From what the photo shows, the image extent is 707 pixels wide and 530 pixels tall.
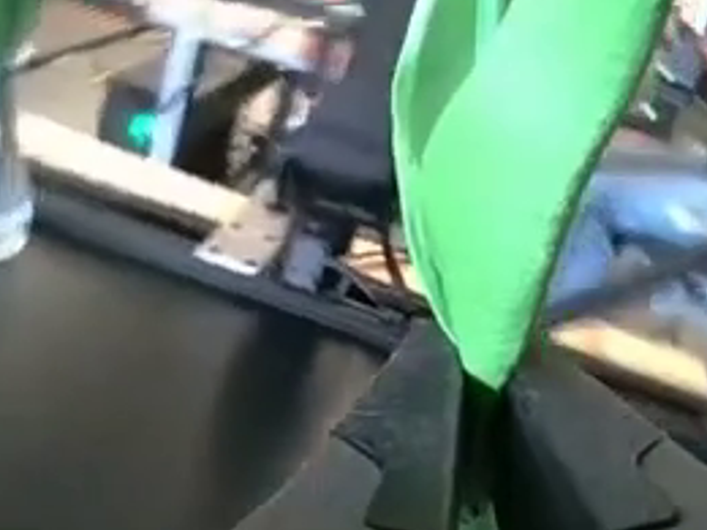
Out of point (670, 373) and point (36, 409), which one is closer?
point (36, 409)

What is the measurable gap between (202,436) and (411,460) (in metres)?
0.48

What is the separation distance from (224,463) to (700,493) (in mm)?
472

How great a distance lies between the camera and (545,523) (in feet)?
0.25

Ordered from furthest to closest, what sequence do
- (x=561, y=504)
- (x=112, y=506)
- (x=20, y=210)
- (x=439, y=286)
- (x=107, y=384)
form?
(x=20, y=210) → (x=107, y=384) → (x=112, y=506) → (x=439, y=286) → (x=561, y=504)

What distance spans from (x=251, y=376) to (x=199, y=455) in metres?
0.09

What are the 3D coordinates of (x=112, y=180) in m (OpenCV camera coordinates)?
(-0.214, -0.076, 0.793)

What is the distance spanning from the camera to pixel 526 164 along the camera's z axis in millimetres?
89

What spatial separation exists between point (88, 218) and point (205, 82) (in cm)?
126.5

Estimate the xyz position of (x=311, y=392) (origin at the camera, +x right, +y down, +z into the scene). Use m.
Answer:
(-0.028, 0.086, 0.607)

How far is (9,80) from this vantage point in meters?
0.62

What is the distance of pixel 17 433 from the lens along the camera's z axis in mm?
489

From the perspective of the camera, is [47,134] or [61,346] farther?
[47,134]

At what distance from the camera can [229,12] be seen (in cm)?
174.8

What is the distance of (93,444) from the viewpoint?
49.9 cm

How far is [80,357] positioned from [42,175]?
0.794 feet

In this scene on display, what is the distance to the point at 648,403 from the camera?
0.70m

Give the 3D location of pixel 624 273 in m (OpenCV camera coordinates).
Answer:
(0.195, 0.005, 0.629)

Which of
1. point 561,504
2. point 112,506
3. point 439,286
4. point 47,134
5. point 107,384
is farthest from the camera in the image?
point 47,134

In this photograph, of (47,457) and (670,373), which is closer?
(47,457)

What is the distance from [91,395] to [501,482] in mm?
479

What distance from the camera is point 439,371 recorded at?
0.09 meters

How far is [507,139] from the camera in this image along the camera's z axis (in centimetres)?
9.0
